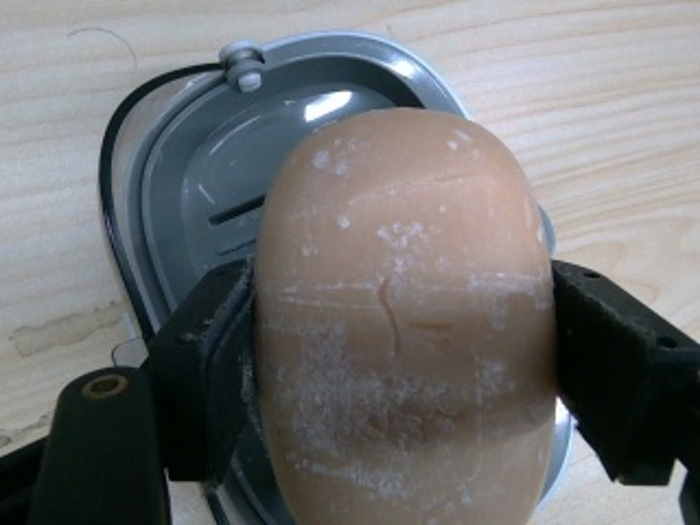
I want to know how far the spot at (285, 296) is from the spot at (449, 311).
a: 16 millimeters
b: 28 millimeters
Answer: b
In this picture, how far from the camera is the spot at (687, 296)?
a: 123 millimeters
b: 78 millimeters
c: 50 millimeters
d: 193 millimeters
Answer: d
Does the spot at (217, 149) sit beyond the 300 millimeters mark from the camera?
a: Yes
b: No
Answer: b
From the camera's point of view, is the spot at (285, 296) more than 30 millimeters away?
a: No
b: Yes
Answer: b
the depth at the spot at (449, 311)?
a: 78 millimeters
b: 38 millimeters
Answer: a
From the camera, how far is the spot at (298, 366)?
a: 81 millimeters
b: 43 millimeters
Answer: a
